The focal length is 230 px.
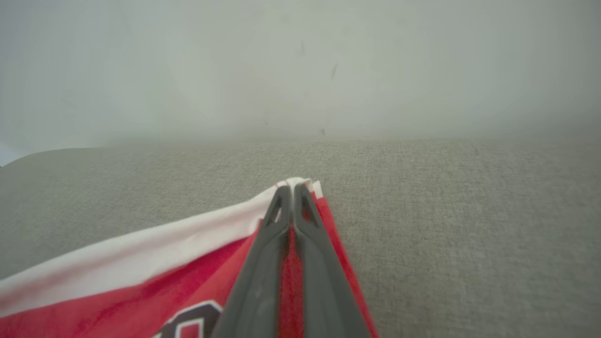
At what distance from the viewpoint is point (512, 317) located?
7.6 centimetres

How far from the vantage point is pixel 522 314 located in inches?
2.97

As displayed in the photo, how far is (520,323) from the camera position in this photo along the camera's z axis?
7.3cm

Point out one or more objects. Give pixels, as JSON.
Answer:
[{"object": "garment", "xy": [117, 268]}, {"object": "pale wall", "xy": [300, 71]}]

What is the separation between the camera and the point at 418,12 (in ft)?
0.662

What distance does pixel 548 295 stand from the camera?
76mm
